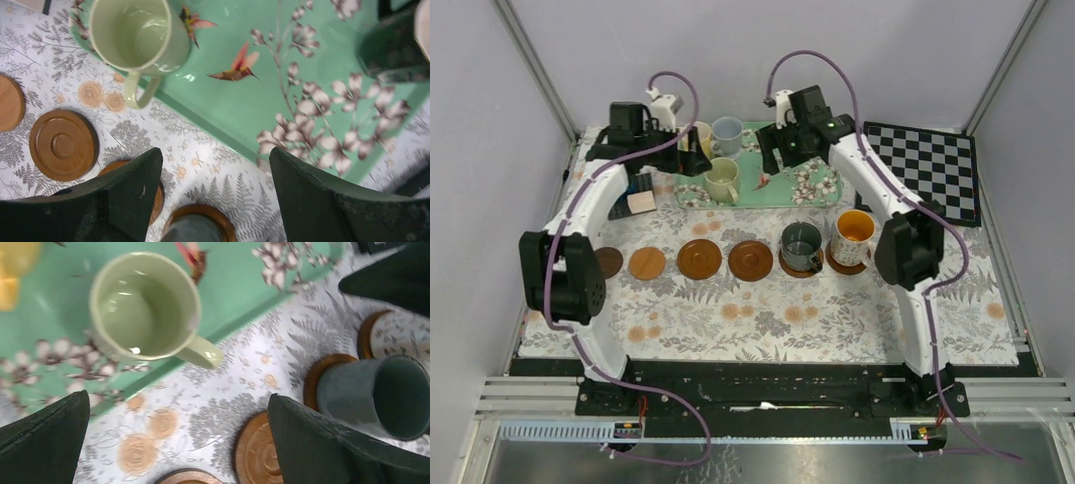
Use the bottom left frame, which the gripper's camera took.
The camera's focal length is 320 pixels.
Query: What lateral offset separates the smooth green tray at (62, 278) from the gripper's fingertips, in m? Answer in a sentence.
Result: Compared with the fingertips, the smooth green tray at (62, 278) sits off to the side by 0.121 m left.
Query: L/R offset to the pale green mug at (145, 308) from the tips, in m? Answer in a sentence.
Result: In the left-right direction, the pale green mug at (145, 308) is displaced from the claw by 0.038 m left.
Query: Tell me how much farther the gripper must advance to line up with the pale green mug at (145, 308). In m, please. Answer in a sentence.
Result: Ignoring sideways offset, the pale green mug at (145, 308) is ahead of the fingertips along the gripper's axis by 0.180 m.
